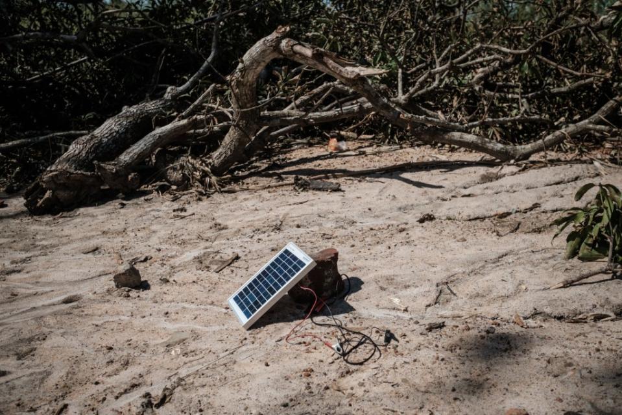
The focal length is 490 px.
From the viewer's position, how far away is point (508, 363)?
217 centimetres

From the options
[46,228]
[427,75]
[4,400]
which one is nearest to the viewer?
[4,400]

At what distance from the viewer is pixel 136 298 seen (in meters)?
3.07

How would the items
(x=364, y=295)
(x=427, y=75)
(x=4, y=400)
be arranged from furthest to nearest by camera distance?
(x=427, y=75)
(x=364, y=295)
(x=4, y=400)

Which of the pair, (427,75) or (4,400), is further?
(427,75)

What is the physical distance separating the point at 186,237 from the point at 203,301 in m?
1.04

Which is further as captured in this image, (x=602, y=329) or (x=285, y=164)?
(x=285, y=164)

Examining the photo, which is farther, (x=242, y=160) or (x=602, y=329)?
(x=242, y=160)

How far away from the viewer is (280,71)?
6324 millimetres

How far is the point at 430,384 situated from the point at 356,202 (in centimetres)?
229

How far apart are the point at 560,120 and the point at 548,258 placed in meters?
2.95

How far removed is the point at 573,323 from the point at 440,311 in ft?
2.08

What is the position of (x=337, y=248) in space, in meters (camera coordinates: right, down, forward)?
(0.19, 0.29, 3.49)

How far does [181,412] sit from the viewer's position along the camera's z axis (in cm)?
207

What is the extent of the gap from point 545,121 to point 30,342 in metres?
4.87

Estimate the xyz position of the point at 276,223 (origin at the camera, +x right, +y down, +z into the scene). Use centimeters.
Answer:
(-27, 13, 394)

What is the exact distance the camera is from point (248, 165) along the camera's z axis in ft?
18.6

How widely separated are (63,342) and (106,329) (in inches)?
8.4

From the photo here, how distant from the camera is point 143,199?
492cm

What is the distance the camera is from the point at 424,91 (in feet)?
17.0

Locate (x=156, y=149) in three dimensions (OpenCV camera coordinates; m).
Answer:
(-1.60, -0.60, 5.12)

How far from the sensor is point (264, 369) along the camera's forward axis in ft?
7.50

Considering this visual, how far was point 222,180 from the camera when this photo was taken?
5047 millimetres
